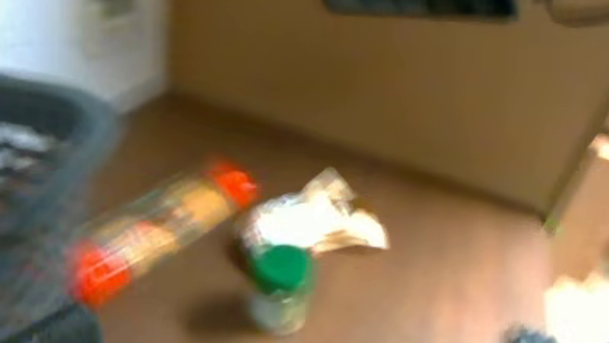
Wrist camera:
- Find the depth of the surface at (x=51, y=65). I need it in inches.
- The distance between the lens and the surface at (x=51, y=65) is 31.0 inches.
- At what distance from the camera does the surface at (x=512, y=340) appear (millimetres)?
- The surface at (x=512, y=340) sits 628 millimetres from the camera.
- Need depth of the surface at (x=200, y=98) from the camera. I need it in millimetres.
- The camera sees the surface at (x=200, y=98) at a depth of 1062 millimetres.
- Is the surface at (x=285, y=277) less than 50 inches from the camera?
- yes
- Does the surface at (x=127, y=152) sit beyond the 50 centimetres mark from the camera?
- yes
